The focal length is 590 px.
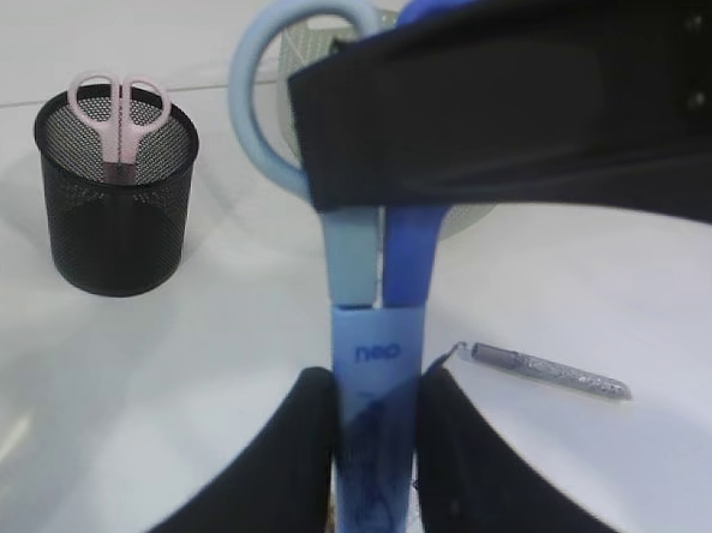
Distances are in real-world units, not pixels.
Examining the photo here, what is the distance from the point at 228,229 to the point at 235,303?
0.064m

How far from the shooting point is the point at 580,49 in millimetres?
71

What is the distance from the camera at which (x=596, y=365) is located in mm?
461

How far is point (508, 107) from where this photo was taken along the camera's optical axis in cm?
7.5

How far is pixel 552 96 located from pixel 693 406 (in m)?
0.477

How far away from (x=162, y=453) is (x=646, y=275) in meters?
0.445

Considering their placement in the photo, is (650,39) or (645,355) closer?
(650,39)

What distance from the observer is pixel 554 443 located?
0.405 meters

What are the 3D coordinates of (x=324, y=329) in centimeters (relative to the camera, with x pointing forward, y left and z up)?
(40.3, 2.1, -4.3)

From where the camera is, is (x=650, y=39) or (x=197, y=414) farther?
(x=197, y=414)

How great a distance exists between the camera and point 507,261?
0.504 meters

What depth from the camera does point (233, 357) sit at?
37.1 centimetres

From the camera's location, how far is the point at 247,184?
0.464 meters

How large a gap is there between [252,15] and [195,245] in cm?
31.7

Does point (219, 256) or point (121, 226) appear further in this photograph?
point (219, 256)

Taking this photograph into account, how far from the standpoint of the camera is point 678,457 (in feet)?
1.409

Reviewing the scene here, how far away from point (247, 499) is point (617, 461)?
0.403 m

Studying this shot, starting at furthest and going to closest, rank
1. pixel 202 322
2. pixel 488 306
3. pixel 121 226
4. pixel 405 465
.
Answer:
pixel 488 306 > pixel 202 322 > pixel 121 226 > pixel 405 465

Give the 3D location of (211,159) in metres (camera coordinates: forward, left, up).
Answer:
(0.470, 0.114, 0.085)

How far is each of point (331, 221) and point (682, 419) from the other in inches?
17.85

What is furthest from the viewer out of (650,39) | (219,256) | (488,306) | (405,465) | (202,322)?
(488,306)

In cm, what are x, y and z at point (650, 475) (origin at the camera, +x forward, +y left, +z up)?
(41.2, -20.3, -14.5)

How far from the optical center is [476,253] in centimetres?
49.7
